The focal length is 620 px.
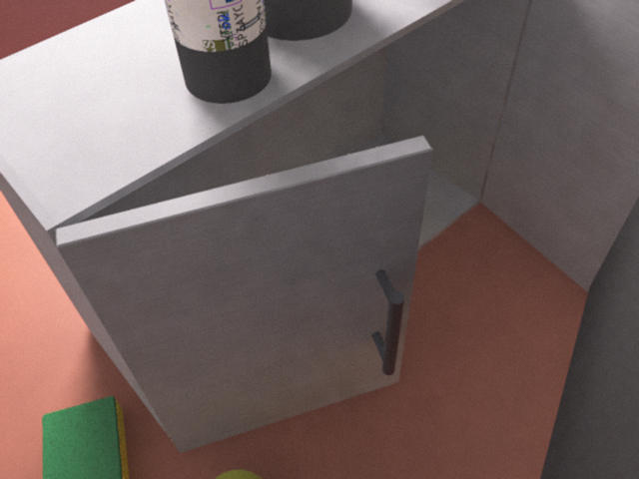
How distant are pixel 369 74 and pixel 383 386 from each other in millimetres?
373

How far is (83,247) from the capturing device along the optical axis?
13.49 inches

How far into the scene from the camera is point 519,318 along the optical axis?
0.665 meters

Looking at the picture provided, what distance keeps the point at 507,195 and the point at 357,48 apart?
0.347 m

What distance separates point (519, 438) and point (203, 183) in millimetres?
409

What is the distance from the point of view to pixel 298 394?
1.868 feet

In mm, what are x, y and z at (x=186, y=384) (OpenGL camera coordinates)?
(-106, -116, -491)

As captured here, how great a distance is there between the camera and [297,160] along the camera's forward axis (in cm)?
75.3

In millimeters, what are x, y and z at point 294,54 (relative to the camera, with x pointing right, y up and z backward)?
(-18, 132, -438)

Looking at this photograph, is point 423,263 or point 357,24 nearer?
point 357,24

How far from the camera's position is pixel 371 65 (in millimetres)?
743

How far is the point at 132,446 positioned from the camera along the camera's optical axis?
0.592 meters

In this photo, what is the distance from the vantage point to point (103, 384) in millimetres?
634

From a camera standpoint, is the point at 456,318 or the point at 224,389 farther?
the point at 456,318

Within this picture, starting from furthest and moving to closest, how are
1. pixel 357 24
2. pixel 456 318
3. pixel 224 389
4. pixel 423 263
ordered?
pixel 423 263 > pixel 456 318 > pixel 224 389 > pixel 357 24

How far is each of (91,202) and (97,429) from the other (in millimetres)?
304

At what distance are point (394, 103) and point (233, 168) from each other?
239mm

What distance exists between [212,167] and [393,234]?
0.965 feet

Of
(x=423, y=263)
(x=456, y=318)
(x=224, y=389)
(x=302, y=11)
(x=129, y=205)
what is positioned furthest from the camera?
(x=423, y=263)

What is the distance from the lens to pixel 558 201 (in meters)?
0.650

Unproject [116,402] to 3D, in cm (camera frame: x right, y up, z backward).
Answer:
(-19.7, -15.8, -59.7)

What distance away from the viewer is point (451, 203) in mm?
764

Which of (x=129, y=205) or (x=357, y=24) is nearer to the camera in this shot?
(x=357, y=24)
